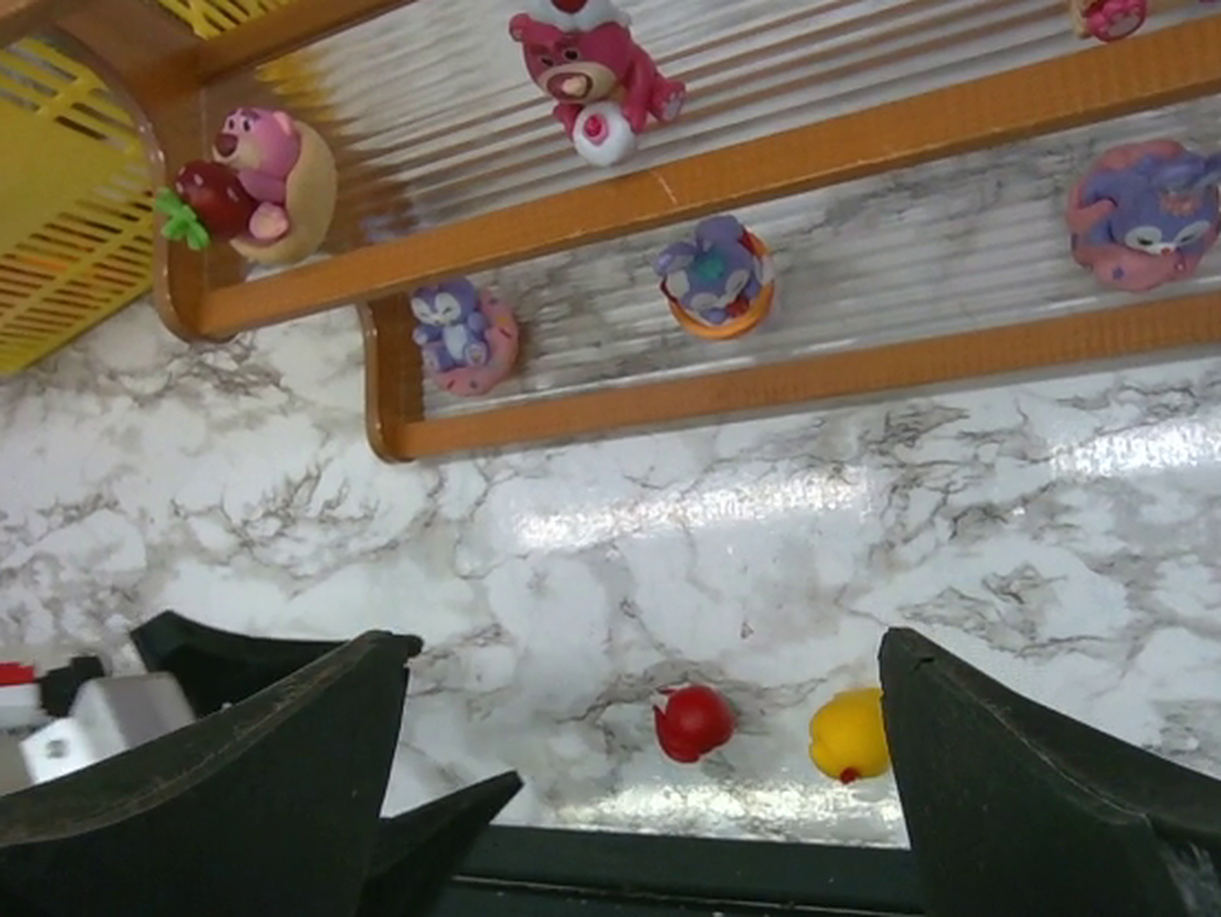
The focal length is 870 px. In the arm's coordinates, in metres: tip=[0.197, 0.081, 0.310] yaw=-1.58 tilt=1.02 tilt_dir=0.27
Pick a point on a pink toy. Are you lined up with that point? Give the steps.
Pink toy: pixel (587, 65)
Spot straight below the gripper: (914, 624)
Offset right in the picture ≈ -0.066 m
Offset up in the picture ≈ 0.183 m
Picture right, in the arm's axes = (cos(yaw), sin(yaw)) = (cos(-1.58), sin(-1.58)) = (-0.009, -1.000)
Picture up, in the arm's axes = (-sin(yaw), cos(yaw)) = (1.000, -0.009)
Move = offset right · picture right + offset up · picture up = -0.066 · (-0.009, -1.000) + 0.183 · (1.000, -0.009) = (0.184, 0.064) m
Goal = tip + move = (0.197, 0.081) + (0.184, 0.064) = (0.381, 0.145) m
Length of the move = √(0.184² + 0.064²) = 0.195 m
Lined up (within 0.02 m)? 0.195 ≥ 0.02, so no
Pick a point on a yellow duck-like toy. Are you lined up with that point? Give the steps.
Yellow duck-like toy: pixel (847, 728)
Spot straight below the gripper: (914, 624)
Offset right in the picture ≈ -0.023 m
Offset up in the picture ≈ -0.045 m
Picture right, in the arm's axes = (cos(yaw), sin(yaw)) = (cos(-1.58), sin(-1.58)) = (-0.009, -1.000)
Picture up, in the arm's axes = (-sin(yaw), cos(yaw)) = (1.000, -0.009)
Move = offset right · picture right + offset up · picture up = -0.023 · (-0.009, -1.000) + (-0.045) · (1.000, -0.009) = (-0.045, 0.023) m
Goal = tip + move = (0.197, 0.081) + (-0.045, 0.023) = (0.152, 0.104) m
Length of the move = √((-0.045)² + 0.023²) = 0.051 m
Lined up (within 0.02 m)? 0.051 ≥ 0.02, so no
